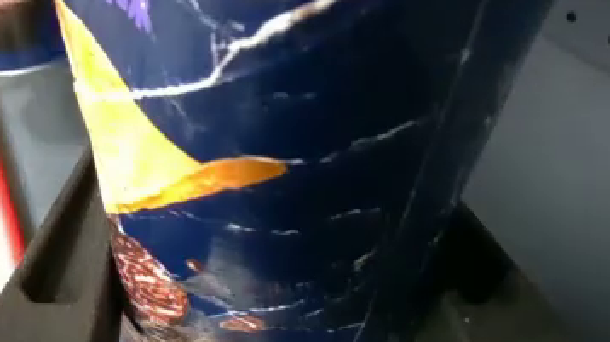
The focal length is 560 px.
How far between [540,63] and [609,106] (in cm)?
4.2

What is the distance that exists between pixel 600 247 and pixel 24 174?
0.262m

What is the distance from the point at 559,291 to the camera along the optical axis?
0.802 feet

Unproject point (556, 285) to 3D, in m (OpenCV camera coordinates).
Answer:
(0.100, 0.046, 0.246)

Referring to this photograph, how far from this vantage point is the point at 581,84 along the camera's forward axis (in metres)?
0.325

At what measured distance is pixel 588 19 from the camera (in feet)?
1.014

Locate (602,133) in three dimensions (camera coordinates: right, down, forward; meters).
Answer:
(0.145, -0.019, 0.304)

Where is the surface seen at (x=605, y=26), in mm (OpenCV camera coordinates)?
(148, -73, 305)

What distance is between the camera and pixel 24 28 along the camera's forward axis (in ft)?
0.701

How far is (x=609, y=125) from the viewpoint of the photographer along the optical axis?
1.008ft

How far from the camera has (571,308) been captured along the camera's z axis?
240 millimetres

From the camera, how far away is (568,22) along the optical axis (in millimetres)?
319

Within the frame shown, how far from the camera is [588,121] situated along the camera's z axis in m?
0.309

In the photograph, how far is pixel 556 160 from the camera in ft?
0.958

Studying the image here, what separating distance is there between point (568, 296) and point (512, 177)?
0.062 m
